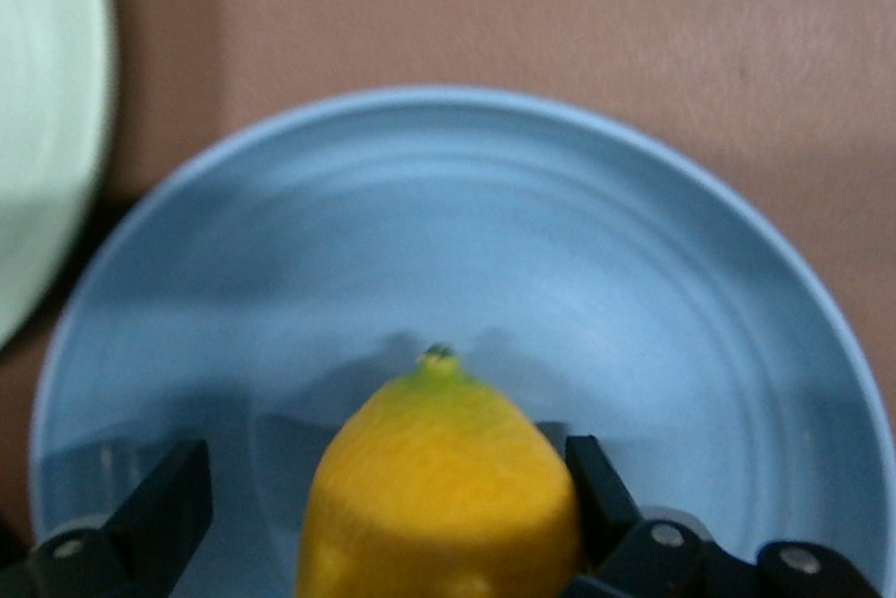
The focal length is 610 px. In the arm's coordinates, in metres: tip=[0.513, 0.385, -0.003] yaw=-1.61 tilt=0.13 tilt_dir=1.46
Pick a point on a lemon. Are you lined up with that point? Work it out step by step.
Lemon: at (444, 495)
Where the gripper would land: (389, 445)
Offset right in the image ≈ 0.020 m
Offset up in the image ≈ 0.016 m (measured in the arm's xy plane; from this camera angle, the point appears below the landing spot)
Image right, in the arm's axes = (cos(yaw), sin(yaw)) = (cos(-1.61), sin(-1.61)) = (-0.039, -0.999)
Image up, in the arm's axes = (-sin(yaw), cos(yaw)) = (0.999, -0.039)
Move = offset right × image right + offset up × image up = 0.020 × (-0.039, -0.999) + 0.016 × (0.999, -0.039) = (0.015, -0.021) m
Goal = tip + move = (0.513, 0.385) + (0.015, -0.021) = (0.528, 0.364) m
Length of the move = √(0.015² + (-0.021)²) = 0.026 m
Lined up (within 0.02 m)? 0.026 ≥ 0.02, so no
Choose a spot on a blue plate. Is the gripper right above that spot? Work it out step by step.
Blue plate: at (365, 229)
Where the gripper would land: (389, 445)
Offset right in the image ≈ -0.002 m
Offset up in the image ≈ 0.060 m
Image right, in the arm's axes = (cos(yaw), sin(yaw)) = (cos(-1.61), sin(-1.61)) = (-0.039, -0.999)
Image up, in the arm's axes = (-sin(yaw), cos(yaw)) = (0.999, -0.039)
Move = offset right × image right + offset up × image up = -0.002 × (-0.039, -0.999) + 0.060 × (0.999, -0.039) = (0.060, 0.000) m
Goal = tip + move = (0.513, 0.385) + (0.060, 0.000) = (0.573, 0.385) m
Length of the move = √(0.060² + 0.000²) = 0.060 m
Lined up (within 0.02 m)? 0.060 ≥ 0.02, so no
